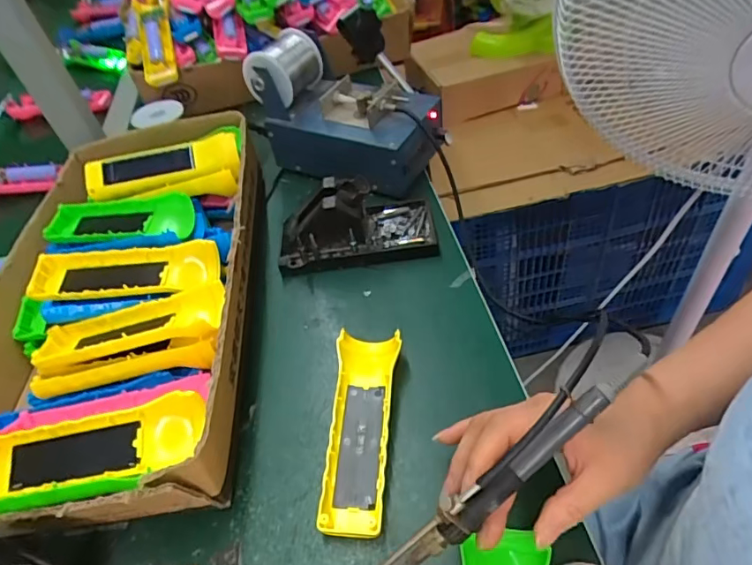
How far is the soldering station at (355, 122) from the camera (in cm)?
56.8
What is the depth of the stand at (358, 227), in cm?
50.3
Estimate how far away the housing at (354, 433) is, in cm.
37.9
